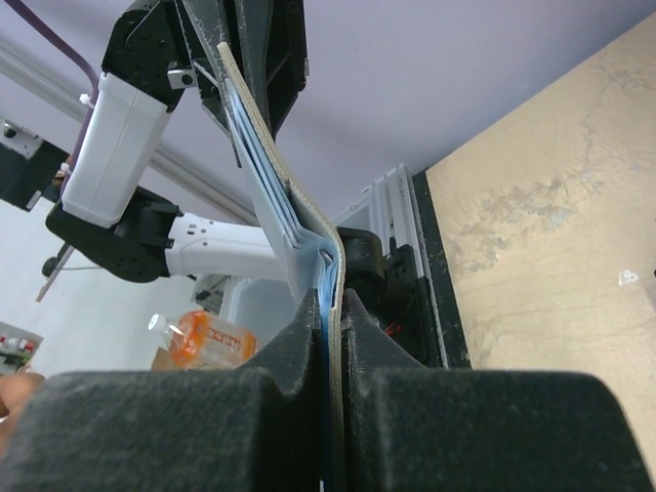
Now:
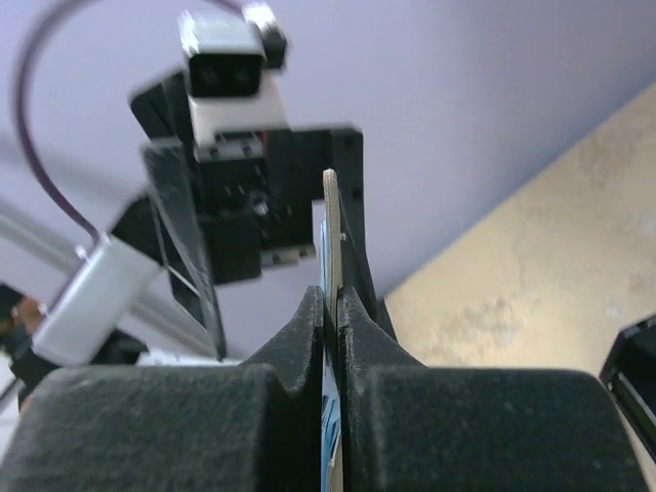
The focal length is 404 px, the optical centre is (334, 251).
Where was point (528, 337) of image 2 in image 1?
[581, 222]
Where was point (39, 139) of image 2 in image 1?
out of view
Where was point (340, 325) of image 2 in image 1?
on the gripper
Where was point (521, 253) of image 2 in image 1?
[591, 127]
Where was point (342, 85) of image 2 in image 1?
out of view
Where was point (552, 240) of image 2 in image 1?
[635, 112]
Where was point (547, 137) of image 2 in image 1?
out of view
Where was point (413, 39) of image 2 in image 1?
out of view
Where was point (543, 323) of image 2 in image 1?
[602, 208]
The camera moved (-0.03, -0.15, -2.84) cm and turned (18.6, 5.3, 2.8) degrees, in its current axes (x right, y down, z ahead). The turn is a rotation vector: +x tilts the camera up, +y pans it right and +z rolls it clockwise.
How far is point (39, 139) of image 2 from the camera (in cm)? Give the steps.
In image 1: out of view, so can't triangulate
Depth ~ 60.7 cm
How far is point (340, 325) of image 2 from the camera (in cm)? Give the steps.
In image 1: it moves with the camera, so can't triangulate
Depth ~ 10.5 cm
